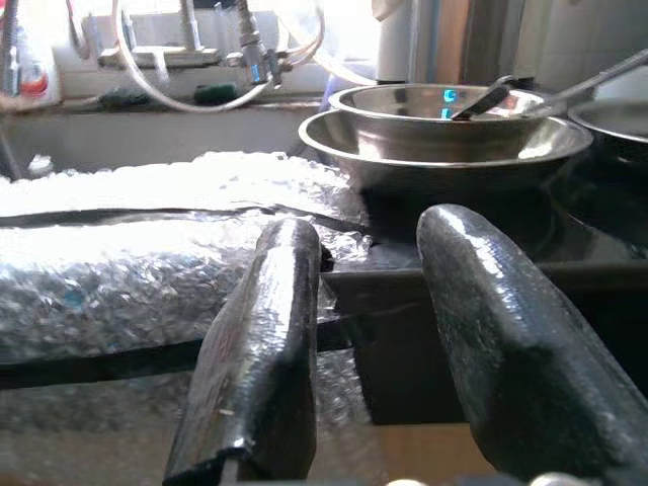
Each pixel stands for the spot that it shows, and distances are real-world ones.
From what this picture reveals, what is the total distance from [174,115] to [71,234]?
511 millimetres

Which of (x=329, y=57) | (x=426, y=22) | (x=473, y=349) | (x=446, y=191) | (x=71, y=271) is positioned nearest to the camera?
(x=473, y=349)

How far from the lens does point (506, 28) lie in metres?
0.406

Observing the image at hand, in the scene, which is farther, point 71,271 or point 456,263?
point 71,271

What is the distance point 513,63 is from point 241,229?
38.6cm

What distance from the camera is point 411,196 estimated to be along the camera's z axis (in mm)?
224

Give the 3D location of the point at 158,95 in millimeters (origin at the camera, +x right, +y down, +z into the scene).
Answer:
(-242, -208, 605)

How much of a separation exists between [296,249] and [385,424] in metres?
0.165

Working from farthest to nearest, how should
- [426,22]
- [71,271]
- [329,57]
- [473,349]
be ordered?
1. [329,57]
2. [426,22]
3. [71,271]
4. [473,349]

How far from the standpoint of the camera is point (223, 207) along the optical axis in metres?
0.184

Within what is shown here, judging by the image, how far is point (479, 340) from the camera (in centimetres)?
6.6

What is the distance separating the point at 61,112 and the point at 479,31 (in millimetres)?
620

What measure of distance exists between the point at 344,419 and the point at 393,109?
0.212m

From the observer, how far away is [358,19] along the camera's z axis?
23.12 inches

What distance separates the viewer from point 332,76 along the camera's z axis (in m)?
0.587

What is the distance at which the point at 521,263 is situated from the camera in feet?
0.219

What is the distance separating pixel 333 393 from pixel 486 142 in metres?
0.156

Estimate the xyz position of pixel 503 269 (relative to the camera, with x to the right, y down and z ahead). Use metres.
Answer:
(0.029, 0.005, 0.065)

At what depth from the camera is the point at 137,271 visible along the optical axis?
164mm

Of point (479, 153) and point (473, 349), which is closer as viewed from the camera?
point (473, 349)

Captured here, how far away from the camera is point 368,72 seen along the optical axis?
59.8 cm

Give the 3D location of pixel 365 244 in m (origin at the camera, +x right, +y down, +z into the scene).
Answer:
(0.019, 0.003, 0.186)

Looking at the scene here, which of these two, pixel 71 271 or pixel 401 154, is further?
pixel 401 154
